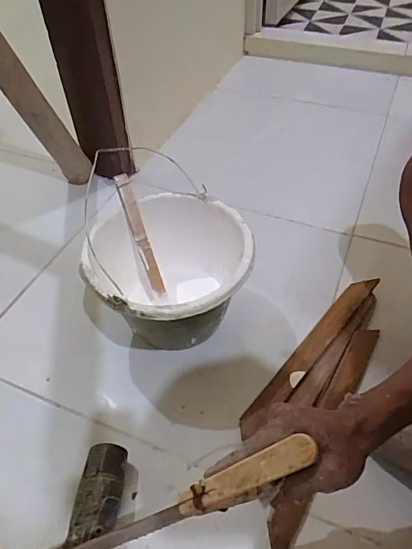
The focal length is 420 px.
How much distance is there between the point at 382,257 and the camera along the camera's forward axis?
30.70 inches

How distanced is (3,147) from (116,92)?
0.339 meters

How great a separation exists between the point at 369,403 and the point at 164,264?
40.6 centimetres

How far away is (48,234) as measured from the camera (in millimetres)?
839

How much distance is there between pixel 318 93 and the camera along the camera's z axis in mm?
1167

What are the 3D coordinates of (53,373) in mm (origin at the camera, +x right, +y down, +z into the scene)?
(-225, 146, 628)

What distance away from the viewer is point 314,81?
1.195 m

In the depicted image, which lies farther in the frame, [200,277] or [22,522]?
[200,277]

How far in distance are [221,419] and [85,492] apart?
0.190m

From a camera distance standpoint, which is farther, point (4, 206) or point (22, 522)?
point (4, 206)

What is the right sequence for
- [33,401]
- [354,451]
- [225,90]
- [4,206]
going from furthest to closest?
[225,90] > [4,206] > [33,401] > [354,451]

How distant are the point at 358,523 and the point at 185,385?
26.9cm

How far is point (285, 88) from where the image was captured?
117.1 centimetres

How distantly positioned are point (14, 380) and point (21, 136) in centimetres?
60.8

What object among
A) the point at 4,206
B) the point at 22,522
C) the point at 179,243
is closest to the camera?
the point at 22,522

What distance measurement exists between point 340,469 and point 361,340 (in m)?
0.309

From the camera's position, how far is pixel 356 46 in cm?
131.9

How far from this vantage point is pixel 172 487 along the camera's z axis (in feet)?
1.700

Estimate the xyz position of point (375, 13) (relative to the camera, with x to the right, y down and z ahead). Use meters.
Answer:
(0.589, -0.910, 1.477)

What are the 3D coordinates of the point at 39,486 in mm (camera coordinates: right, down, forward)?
(-205, 260, 523)

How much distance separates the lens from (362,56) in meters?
1.281

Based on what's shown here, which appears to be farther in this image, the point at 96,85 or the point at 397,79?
the point at 397,79

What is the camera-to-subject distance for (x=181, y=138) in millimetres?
1129
